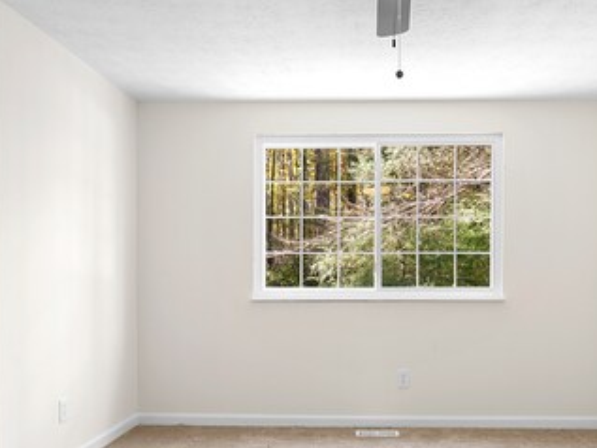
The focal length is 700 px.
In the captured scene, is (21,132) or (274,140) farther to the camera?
(274,140)

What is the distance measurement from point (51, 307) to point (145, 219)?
1511 mm

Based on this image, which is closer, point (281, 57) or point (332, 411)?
point (281, 57)

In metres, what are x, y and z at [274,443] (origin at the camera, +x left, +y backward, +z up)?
(0.16, -4.54, -1.44)

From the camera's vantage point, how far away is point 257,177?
531cm

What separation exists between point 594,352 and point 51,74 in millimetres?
3993

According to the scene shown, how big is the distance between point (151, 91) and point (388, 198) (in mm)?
1866

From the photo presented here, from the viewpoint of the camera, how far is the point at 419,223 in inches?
208

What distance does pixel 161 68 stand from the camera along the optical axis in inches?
177

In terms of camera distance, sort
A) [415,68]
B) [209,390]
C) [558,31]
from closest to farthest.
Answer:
[558,31] < [415,68] < [209,390]

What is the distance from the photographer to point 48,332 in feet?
12.7

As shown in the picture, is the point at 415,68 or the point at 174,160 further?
the point at 174,160

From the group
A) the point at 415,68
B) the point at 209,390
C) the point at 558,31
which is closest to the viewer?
the point at 558,31

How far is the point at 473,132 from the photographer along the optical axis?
5138 millimetres

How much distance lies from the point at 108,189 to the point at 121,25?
135 cm

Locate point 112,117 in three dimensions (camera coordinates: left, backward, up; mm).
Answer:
(1246, -4917, 706)

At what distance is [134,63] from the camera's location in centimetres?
442

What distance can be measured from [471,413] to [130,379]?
2.49 m

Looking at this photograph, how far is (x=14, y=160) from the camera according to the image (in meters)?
3.59

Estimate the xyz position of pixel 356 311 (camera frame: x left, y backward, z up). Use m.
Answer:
(-0.43, -5.13, -0.65)

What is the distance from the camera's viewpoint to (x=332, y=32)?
3.78 meters

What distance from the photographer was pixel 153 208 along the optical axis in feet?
17.5

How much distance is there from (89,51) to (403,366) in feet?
9.62
